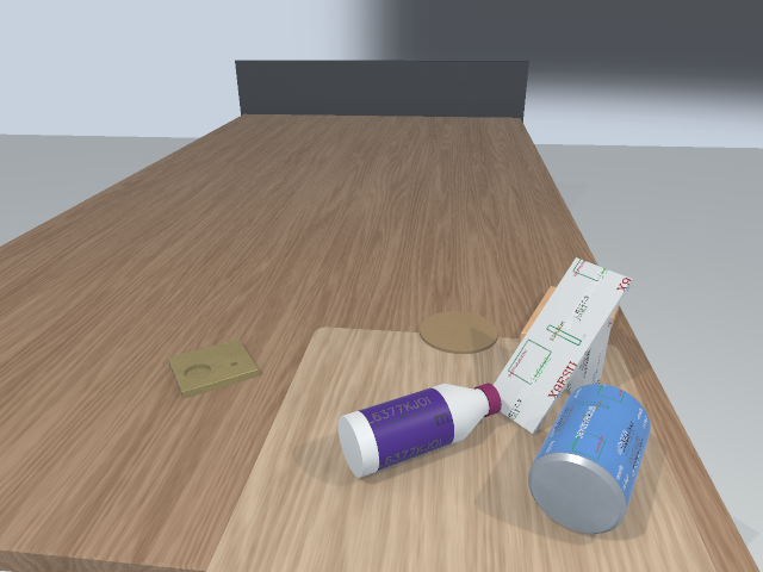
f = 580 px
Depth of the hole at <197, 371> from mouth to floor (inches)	0.2
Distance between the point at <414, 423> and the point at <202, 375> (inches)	10.6
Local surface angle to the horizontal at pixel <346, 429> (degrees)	88
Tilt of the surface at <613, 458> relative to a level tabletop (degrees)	32
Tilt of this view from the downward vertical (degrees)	64
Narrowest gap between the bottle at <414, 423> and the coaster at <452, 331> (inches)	4.3
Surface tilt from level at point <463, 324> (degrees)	0
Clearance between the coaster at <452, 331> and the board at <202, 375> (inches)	7.9
